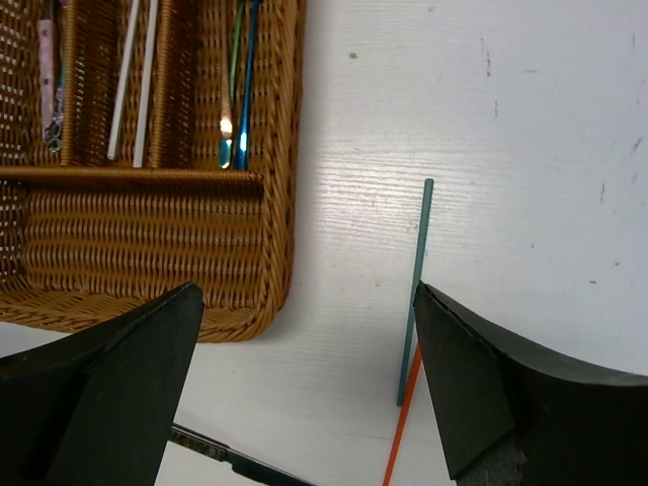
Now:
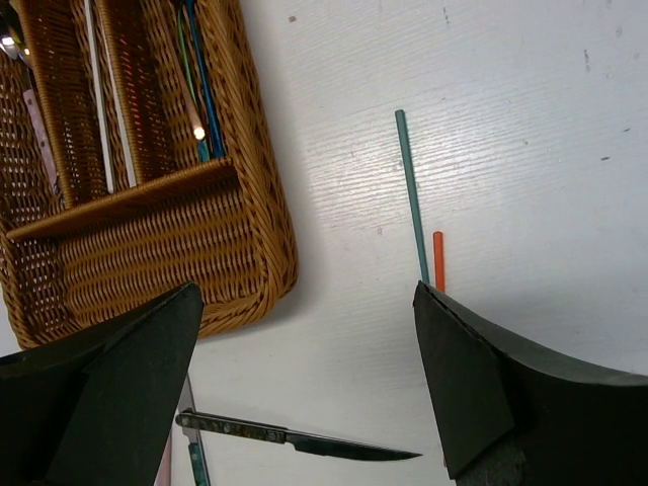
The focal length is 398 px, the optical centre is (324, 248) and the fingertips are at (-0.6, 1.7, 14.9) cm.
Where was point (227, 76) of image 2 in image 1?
[282, 94]
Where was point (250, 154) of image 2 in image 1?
[283, 178]
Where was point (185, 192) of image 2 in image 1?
[194, 186]
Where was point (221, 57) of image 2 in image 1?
[282, 73]
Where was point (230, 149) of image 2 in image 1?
[261, 164]
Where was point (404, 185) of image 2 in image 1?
[413, 248]
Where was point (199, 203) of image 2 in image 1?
[205, 200]
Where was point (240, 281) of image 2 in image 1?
[224, 291]
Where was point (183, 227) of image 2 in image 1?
[180, 218]
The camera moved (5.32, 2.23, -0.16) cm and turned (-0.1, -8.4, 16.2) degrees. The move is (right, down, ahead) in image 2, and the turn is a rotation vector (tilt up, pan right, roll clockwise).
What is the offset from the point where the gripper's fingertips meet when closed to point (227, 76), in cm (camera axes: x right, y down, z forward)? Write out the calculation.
Same point in image 1: (282, 94)
Lens distortion: small
Without the rotation = (282, 94) rotated by (0.1, 8.4, -16.2) degrees = (299, 105)
Shift in x = 299 - 227 = 72 px
Pixels from centre = 299 - 324 = -25 px
Depth = (focal length * move right - pixels from centre * move ahead) / shift = (398 * 5.32 - (-25) * (-0.16)) / 72 = (2117.36 - 4) / 72 = 2113.36 / 72 = 29.4 cm
Right of the camera ≈ -7.2 cm
Down from the camera ≈ -12.9 cm
Offset = (right, down, depth) - fingertips = (-7.2, -12.9, 29.4) - (-0.6, 1.7, 14.9) = (-6.6, -14.6, 14.5) cm
Would the fingertips close on that exact spot? no
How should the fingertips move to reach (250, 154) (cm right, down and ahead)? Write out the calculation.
Same point in image 1: (283, 178)
Lens distortion: small
Without the rotation = (283, 178) rotated by (0.1, 8.4, -16.2) degrees = (323, 184)
Shift in x = 323 - 250 = 73 px
Pixels from centre = 323 - 324 = -1 px
Depth = (focal length * move right - pixels from centre * move ahead) / shift = (398 * 5.32 - (-1) * (-0.16)) / 73 = (2117.36 - 0.16) / 73 = 2117.2 / 73 = 29.0 cm
Right of the camera = (x - centre x) * depth / focal length = (250 - 324) * 29.0 / 398 = -5.4 cm
Down from the camera = (y - centre y) * depth / focal length = (154 - 248) * 29.0 / 398 = -6.8 cm
Offset = (right, down, depth) - fingertips = (-5.4, -6.8, 29.0) - (-0.6, 1.7, 14.9) = (-4.8, -8.5, 14.1) cm
Would the fingertips close on that exact spot? no
